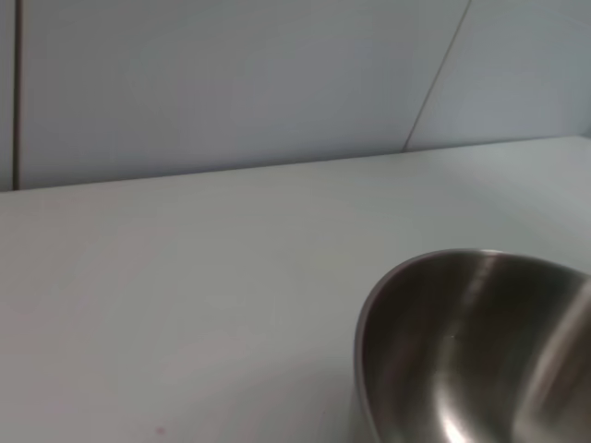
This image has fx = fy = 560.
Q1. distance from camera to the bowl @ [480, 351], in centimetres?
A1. That's 29.7 centimetres.

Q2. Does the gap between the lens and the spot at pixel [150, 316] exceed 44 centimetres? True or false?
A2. false

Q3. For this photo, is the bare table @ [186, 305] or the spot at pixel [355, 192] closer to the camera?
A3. The bare table @ [186, 305] is nearer.

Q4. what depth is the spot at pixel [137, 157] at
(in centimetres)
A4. About 43.1 centimetres.

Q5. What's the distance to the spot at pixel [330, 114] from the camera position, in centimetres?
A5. I'd estimate 51.0 centimetres.

